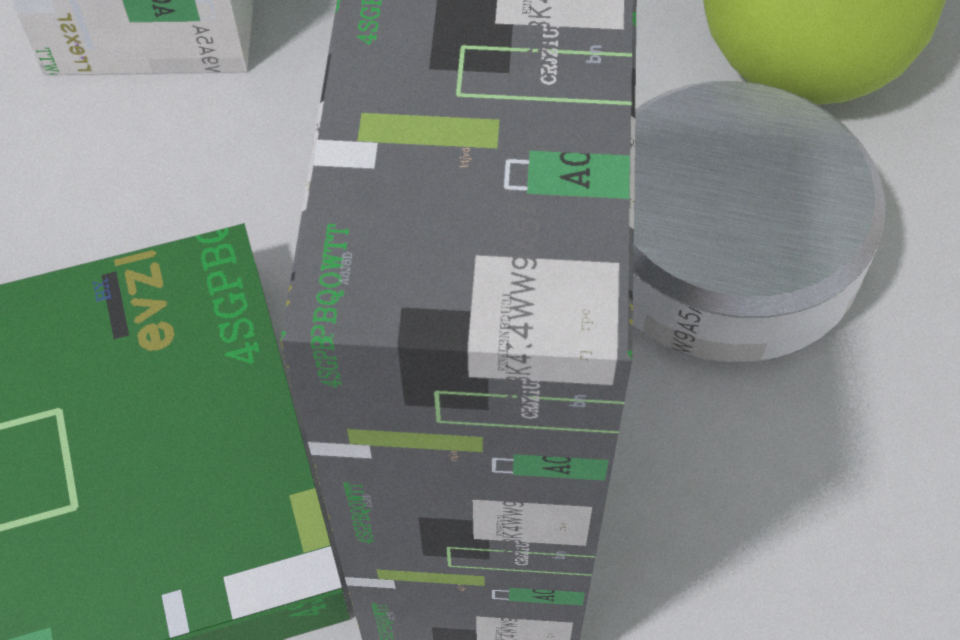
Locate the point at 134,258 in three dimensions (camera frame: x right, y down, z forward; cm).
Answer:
(-10.1, -1.8, 39.3)

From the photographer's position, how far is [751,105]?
0.41 meters

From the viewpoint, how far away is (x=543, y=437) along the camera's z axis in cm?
23.4

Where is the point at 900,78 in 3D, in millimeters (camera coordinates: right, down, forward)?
(143, -82, 455)

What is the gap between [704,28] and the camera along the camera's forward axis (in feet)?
1.53

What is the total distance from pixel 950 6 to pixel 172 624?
0.34 m

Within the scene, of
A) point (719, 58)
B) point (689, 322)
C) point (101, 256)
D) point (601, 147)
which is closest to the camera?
point (601, 147)

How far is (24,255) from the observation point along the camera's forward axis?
42.1 cm

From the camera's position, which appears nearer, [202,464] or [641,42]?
[202,464]

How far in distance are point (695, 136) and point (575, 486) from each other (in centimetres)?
17.7

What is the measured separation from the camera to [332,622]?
358 mm

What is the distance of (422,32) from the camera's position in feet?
0.80

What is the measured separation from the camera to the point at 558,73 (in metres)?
0.24

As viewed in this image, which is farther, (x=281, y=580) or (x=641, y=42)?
(x=641, y=42)

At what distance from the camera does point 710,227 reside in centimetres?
38.3

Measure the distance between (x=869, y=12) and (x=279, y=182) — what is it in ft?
0.62

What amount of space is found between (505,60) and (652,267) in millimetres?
148
